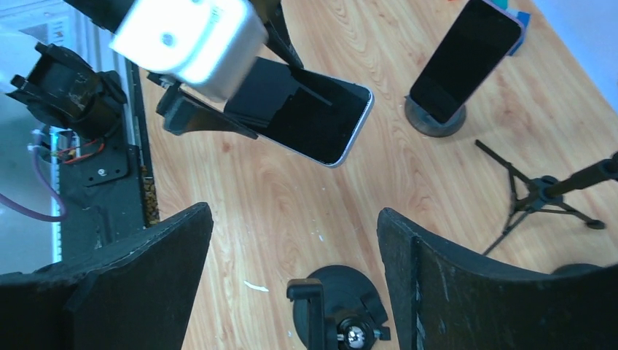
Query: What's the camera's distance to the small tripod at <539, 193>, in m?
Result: About 0.362m
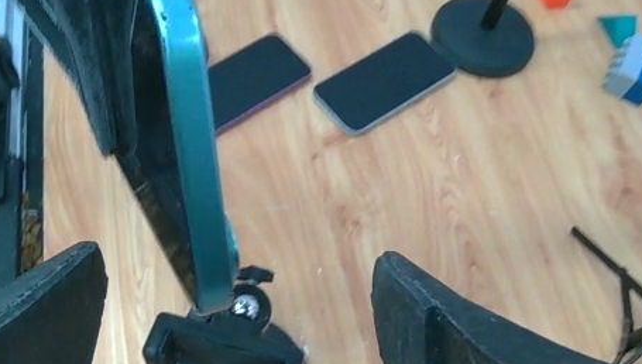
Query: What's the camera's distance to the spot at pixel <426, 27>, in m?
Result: About 0.690m
